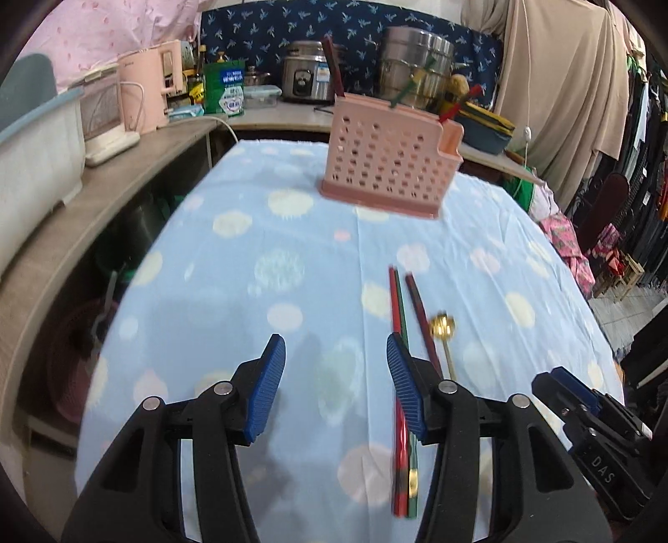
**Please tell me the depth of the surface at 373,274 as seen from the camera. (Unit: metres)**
The depth is 0.266 metres.

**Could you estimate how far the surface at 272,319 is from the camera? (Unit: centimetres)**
21.3 centimetres.

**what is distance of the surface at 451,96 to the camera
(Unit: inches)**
I'd estimate 31.2 inches.

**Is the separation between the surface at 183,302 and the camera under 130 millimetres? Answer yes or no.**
No.

